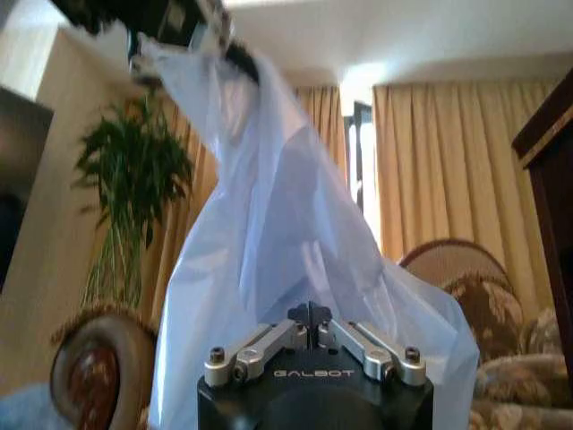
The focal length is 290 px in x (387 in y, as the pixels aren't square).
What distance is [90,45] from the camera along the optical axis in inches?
91.63

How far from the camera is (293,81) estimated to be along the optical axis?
2606mm
